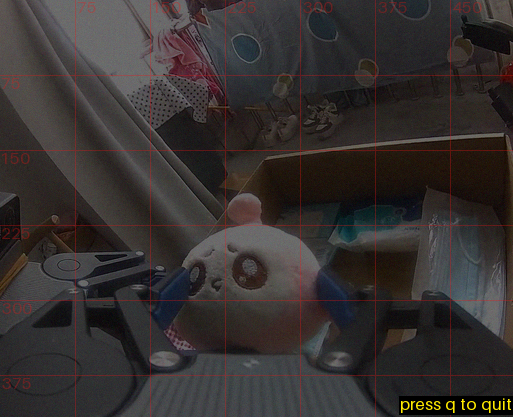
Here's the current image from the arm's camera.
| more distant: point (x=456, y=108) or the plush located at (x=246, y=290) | point (x=456, y=108) |
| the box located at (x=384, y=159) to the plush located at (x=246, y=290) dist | 335 mm |
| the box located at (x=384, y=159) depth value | 385 mm |
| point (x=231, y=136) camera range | 2279 mm |
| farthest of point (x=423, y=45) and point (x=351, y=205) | point (x=423, y=45) |
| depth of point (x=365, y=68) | 1515 mm |
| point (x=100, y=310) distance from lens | 87 mm |
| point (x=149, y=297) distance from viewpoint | 102 mm |
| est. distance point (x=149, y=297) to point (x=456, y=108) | 1729 mm |
